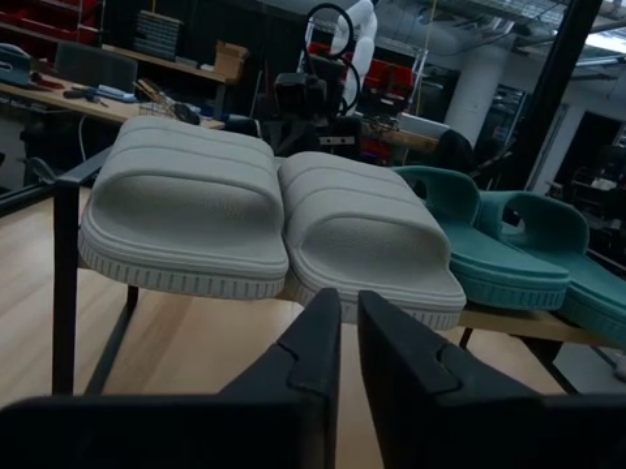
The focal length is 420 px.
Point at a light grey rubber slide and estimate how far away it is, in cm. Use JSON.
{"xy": [367, 242], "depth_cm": 22.8}
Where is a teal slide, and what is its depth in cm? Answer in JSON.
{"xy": [608, 306], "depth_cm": 27.9}
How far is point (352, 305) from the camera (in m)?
0.204
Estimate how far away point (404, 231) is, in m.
0.236
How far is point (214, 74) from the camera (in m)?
4.704
